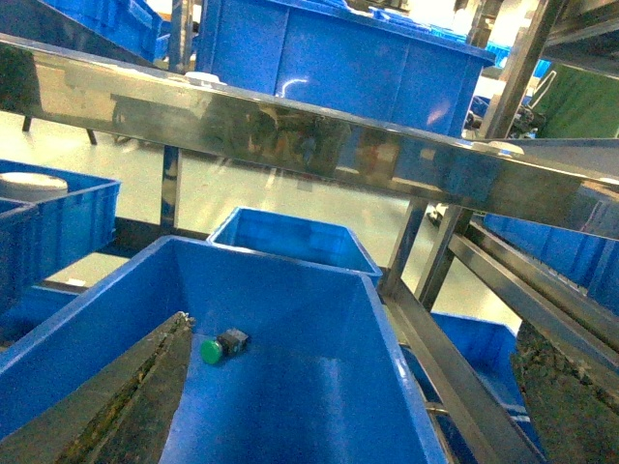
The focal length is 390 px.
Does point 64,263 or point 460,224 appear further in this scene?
point 460,224

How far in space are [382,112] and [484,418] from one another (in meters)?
0.512

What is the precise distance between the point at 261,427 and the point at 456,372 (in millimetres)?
402

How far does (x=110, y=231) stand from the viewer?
103.3 cm

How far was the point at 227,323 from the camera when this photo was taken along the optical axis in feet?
2.235

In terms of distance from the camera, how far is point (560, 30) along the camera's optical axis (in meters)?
0.841

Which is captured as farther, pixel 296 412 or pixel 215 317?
pixel 215 317

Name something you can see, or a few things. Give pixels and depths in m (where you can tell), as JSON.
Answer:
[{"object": "steel beam", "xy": [290, 126]}, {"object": "green button", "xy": [223, 346], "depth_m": 0.619}]

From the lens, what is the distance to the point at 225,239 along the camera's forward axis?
0.864 m

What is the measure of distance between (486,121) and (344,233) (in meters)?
0.458

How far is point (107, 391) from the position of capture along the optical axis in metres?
0.070

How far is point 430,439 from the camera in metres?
0.317

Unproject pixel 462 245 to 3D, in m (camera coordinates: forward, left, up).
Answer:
(0.986, -0.374, -0.012)

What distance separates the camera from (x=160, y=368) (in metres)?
0.082

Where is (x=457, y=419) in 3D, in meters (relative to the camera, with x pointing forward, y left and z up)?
(0.660, -0.243, -0.306)

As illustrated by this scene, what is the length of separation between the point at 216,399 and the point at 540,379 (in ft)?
1.765

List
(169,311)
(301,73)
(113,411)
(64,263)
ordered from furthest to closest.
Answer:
(64,263) > (169,311) > (301,73) > (113,411)

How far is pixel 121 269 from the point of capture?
0.485 m
